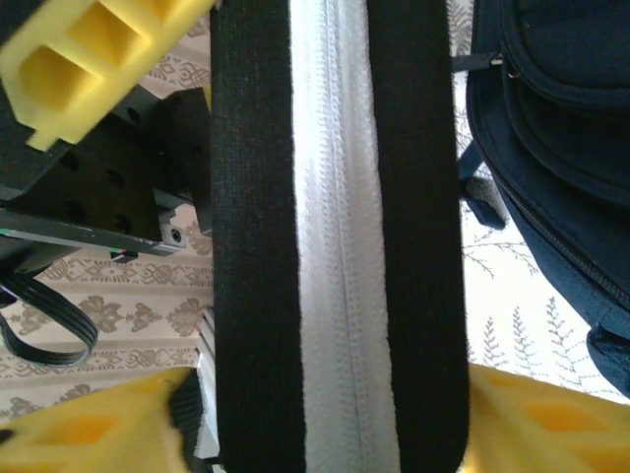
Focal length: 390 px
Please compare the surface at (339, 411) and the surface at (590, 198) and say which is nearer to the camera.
The surface at (339, 411).
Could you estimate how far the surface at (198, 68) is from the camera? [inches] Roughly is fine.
20 inches.
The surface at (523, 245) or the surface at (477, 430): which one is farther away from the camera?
The surface at (523, 245).
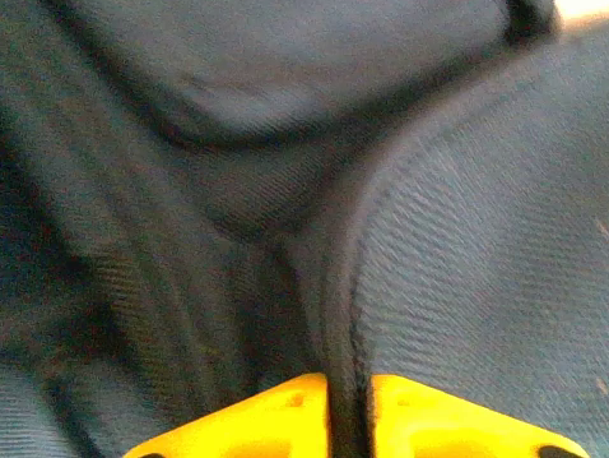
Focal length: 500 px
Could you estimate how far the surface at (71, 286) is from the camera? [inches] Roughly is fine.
4 inches.
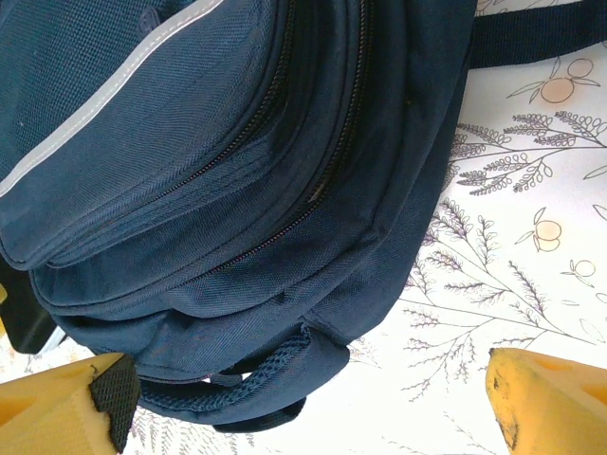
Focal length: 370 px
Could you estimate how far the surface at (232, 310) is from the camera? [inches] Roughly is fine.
6 inches.
